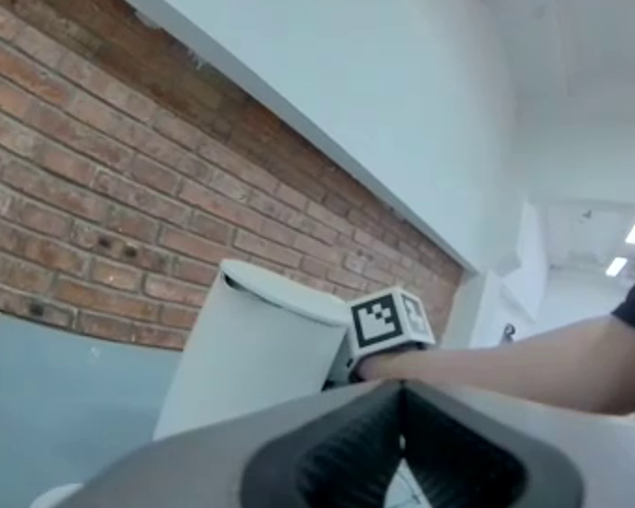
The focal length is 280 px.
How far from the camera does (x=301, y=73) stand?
0.645 meters

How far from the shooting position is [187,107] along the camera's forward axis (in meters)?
0.620

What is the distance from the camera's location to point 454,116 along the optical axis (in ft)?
3.886

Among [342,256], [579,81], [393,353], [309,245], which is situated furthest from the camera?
[579,81]

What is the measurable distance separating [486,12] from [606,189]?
152.8cm

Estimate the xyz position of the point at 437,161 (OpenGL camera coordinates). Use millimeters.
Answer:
(525, 417, -1131)

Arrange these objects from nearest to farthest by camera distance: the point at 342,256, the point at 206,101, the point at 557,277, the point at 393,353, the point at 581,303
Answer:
the point at 393,353 < the point at 206,101 < the point at 342,256 < the point at 581,303 < the point at 557,277

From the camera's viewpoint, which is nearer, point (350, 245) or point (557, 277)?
point (350, 245)

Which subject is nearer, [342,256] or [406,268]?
[342,256]

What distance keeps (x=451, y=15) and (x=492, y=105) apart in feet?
2.430

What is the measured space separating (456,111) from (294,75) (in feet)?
3.203

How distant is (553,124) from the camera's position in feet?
5.300

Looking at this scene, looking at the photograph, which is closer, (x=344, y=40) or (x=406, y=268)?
(x=344, y=40)

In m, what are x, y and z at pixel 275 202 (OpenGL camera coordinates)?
(-0.123, 0.147, -0.819)

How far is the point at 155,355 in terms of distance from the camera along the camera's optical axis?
641 mm

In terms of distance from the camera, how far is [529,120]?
5.821 ft

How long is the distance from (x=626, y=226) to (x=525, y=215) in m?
2.739

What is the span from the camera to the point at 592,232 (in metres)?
2.946

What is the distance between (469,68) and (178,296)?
1.721 meters

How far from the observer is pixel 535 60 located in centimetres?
143.9

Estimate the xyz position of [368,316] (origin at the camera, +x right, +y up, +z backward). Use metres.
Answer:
(0.054, -0.068, -0.297)

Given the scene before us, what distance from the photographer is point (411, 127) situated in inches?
38.23

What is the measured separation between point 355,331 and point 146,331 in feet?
1.889
